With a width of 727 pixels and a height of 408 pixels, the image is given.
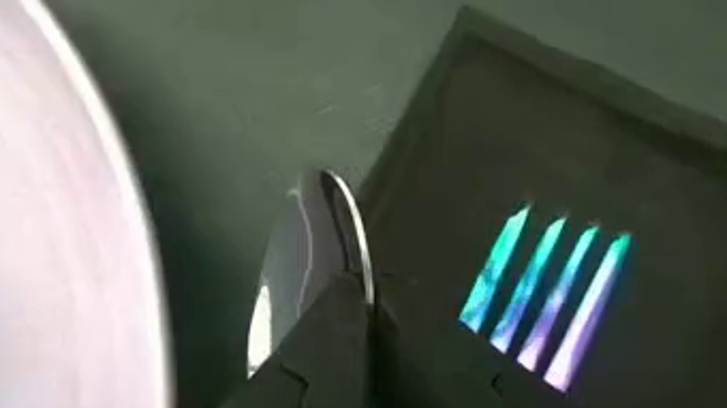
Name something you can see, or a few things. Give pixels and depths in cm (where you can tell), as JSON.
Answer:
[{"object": "spoon", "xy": [302, 280]}, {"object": "iridescent fork", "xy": [550, 293], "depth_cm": 14.8}, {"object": "flat black rectangle", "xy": [683, 368], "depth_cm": 14.2}]

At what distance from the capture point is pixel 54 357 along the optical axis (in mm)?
150

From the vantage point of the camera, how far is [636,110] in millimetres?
155

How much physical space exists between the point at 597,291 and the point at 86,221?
0.108 metres

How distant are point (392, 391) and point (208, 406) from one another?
0.084 metres

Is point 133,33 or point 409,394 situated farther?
point 133,33

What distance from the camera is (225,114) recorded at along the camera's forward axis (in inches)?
6.64

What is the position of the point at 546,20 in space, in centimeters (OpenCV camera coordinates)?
(4.2, -4.3, 16.4)

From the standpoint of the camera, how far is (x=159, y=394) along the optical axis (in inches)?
5.08

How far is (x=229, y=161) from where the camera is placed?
167 millimetres

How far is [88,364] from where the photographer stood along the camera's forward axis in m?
0.146

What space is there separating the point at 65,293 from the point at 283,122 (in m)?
0.063

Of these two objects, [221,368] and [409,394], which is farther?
[221,368]

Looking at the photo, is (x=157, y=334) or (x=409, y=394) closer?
(x=409, y=394)

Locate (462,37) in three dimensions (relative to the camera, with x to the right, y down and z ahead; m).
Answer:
(0.023, -0.039, 0.166)

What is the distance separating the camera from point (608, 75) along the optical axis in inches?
6.28

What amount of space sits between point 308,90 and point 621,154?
71 millimetres

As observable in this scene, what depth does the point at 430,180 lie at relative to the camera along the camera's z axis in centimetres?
15.8
